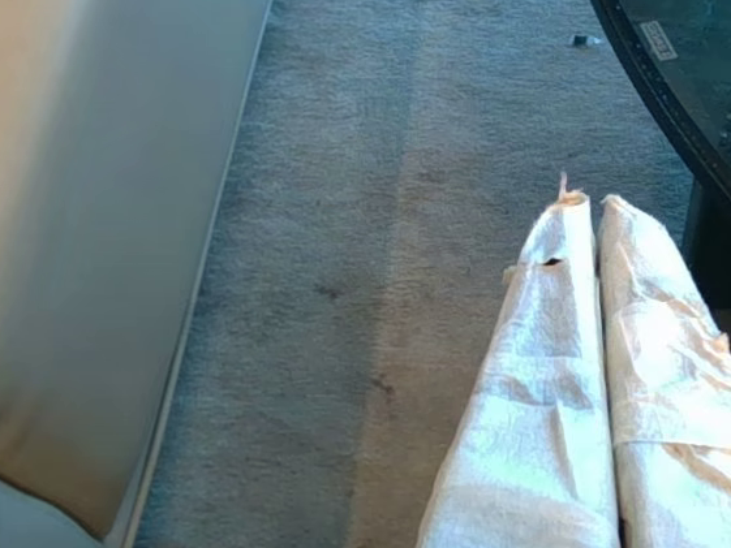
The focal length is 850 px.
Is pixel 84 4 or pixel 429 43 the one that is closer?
pixel 84 4

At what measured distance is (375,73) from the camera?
975 millimetres

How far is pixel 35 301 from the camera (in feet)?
1.367

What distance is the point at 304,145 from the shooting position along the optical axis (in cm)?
93.1

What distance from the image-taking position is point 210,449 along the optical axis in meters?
0.773

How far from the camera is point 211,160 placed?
0.646 m

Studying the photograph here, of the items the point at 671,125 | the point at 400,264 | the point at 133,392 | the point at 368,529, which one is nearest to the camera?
the point at 671,125

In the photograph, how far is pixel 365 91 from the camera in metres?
0.963

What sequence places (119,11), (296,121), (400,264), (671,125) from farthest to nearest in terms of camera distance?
(296,121), (400,264), (119,11), (671,125)

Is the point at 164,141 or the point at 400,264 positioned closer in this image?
the point at 164,141

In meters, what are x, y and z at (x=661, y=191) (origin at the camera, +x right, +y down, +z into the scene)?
(0.315, -0.087, 0.868)

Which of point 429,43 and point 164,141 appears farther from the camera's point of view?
point 429,43

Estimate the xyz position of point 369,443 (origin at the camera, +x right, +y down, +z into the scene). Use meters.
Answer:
(0.006, 0.151, 0.762)

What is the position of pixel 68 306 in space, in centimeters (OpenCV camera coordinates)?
(-14.3, 1.6, 44.7)

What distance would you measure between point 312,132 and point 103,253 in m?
0.488

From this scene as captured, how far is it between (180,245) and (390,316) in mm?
277

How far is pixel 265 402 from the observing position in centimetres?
78.9

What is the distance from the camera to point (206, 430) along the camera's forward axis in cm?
78.1

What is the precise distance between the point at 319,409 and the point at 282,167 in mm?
276

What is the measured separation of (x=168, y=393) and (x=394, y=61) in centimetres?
51.2

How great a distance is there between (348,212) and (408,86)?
0.181m

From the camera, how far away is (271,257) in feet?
2.838

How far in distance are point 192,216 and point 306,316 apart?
23.7 cm
